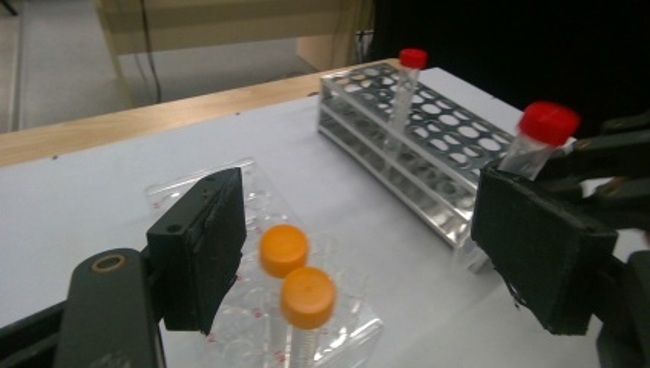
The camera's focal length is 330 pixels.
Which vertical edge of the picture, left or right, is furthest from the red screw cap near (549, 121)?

Left.

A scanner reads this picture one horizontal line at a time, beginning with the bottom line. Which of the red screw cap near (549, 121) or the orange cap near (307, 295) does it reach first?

The orange cap.

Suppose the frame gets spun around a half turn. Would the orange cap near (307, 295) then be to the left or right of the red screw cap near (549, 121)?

Right.

